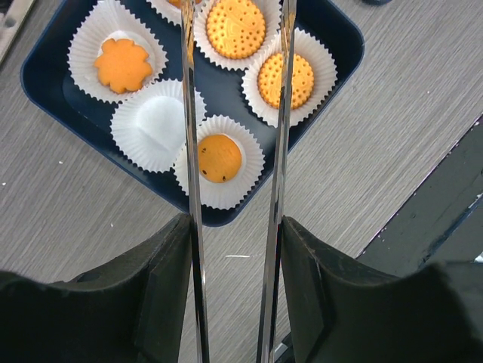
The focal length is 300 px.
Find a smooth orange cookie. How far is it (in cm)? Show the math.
Position in the image: (123, 66)
Edge pixels: (102, 52), (143, 79)
Size in pixels = √((143 − 102)² + (79 − 52)²) = 49 px
Real size ≈ 3.8 cm
Depth = focal length × real size / size in pixels = 300 × 3.8 / 49 = 23.3 cm
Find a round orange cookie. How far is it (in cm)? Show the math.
Position in the image: (219, 154)
Edge pixels: (219, 134), (219, 182)
Size in pixels = 182 − 134 = 48 px
Real size ≈ 4.3 cm
Depth = focal length × real size / size in pixels = 300 × 4.3 / 48 = 26.9 cm
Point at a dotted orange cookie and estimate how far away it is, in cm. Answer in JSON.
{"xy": [270, 72], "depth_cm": 25.0}
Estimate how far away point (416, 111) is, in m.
0.279
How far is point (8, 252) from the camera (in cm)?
28.0
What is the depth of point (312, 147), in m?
0.280
